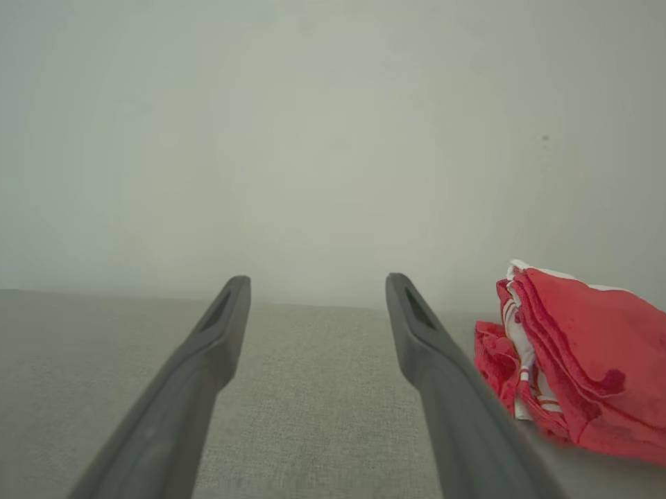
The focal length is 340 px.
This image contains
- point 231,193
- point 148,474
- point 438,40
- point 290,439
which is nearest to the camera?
point 148,474

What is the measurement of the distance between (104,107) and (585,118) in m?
0.698

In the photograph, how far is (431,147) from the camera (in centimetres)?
50.6

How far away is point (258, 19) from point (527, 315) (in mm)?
491

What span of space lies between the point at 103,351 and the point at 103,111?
40.3 centimetres

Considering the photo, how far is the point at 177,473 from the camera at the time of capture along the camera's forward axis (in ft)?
0.181

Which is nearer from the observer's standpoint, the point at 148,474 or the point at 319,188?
the point at 148,474

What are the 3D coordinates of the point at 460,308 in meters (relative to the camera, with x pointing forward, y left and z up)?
(0.578, -0.217, -0.101)

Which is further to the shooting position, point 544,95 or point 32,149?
point 32,149

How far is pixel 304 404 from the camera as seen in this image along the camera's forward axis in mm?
274

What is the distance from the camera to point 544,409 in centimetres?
24.2

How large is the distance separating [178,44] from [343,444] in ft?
1.804

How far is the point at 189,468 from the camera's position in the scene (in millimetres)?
61

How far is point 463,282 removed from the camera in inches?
22.22

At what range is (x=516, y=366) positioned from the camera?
285mm

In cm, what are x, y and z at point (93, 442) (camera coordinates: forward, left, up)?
(22.2, 16.7, -13.4)

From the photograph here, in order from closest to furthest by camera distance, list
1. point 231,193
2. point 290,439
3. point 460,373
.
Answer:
point 460,373 < point 290,439 < point 231,193

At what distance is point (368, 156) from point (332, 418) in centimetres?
37.7

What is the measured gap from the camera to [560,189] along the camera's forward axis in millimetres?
505

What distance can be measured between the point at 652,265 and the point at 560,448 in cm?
45.5

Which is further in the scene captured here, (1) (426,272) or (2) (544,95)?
(1) (426,272)

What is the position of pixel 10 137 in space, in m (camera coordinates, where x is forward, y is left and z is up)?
(0.556, 0.535, 0.187)

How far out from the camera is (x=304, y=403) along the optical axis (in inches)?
10.82
